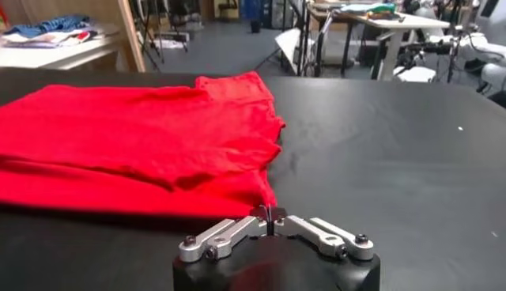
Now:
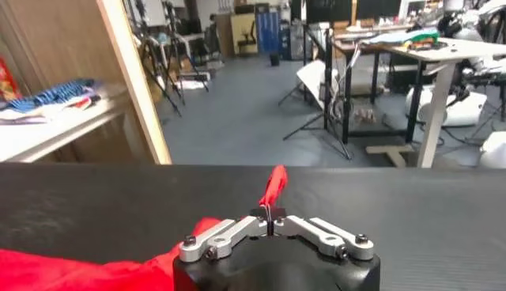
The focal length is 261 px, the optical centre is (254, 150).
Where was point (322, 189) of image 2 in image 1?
[277, 84]
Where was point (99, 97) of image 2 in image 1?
[96, 33]
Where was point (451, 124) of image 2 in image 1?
hidden
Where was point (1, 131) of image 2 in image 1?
[12, 51]
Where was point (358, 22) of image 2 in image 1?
out of view
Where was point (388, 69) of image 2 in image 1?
[360, 43]
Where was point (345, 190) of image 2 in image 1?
[291, 84]
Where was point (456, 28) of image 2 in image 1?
[416, 6]
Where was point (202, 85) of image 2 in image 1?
[181, 45]
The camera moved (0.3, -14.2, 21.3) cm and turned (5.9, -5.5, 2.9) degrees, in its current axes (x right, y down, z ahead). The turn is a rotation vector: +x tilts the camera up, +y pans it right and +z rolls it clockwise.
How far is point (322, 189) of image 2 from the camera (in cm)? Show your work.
Same point in image 1: (277, 84)
Lens distortion: small
Corrected for the turn = (277, 84) rotated by (-5.9, 5.5, -2.9) degrees = (299, 110)
Shift in y = 110 - 189 = -79 px
Pixels from centre = 110 - 150 = -40 px
Depth = (focal length * move down - pixels from centre * move ahead) / shift = (261 * (-14.2) - (-40) * 21.3) / (-79) = (-3706.2 - (-852)) / (-79) = -2854.2 / (-79) = 36.1 cm
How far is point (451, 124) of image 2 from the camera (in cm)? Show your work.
Same point in image 1: hidden, so can't triangulate
Depth ~ 218.9 cm
